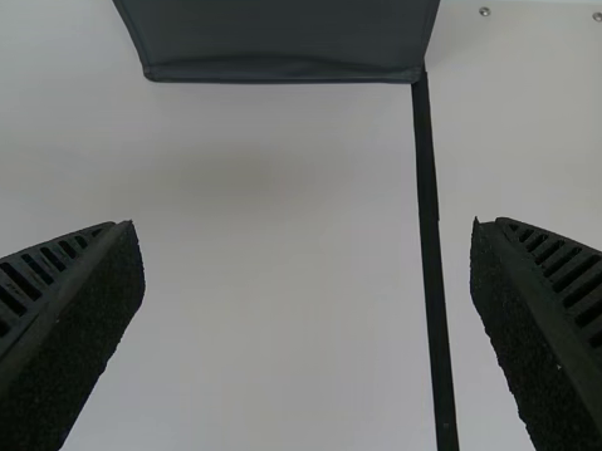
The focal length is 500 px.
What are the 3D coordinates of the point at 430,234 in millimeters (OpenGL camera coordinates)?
(122, -8, -458)

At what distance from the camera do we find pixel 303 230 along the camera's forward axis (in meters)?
0.464

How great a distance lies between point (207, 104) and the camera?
0.520 metres

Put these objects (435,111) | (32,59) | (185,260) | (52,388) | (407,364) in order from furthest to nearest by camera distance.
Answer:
(32,59) > (435,111) > (185,260) > (407,364) > (52,388)

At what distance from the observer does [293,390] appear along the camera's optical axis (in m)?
0.411

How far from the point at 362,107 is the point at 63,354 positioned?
0.465 m

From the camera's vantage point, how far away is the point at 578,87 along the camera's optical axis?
0.519 meters

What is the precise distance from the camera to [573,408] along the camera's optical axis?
67mm

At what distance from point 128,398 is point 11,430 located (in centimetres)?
37.1

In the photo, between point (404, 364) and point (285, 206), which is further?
point (285, 206)

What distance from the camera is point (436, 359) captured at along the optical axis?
1.363 ft

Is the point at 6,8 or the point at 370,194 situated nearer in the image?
the point at 370,194

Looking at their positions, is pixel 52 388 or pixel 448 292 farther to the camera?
pixel 448 292

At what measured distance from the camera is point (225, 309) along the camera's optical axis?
43.8 centimetres

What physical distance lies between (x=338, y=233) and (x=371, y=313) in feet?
0.263

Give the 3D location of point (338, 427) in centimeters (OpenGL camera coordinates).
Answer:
(3.1, -16.1, -39.9)

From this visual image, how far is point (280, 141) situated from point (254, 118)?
1.55 inches

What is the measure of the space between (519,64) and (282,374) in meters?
0.419

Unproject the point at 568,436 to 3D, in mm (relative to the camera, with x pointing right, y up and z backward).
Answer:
(38, -30, -69)

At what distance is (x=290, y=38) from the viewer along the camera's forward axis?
18.30 inches

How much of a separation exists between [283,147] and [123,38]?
0.757 ft

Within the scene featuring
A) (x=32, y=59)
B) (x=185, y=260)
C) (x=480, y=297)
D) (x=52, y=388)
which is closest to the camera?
(x=52, y=388)

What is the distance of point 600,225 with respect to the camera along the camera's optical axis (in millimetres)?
456
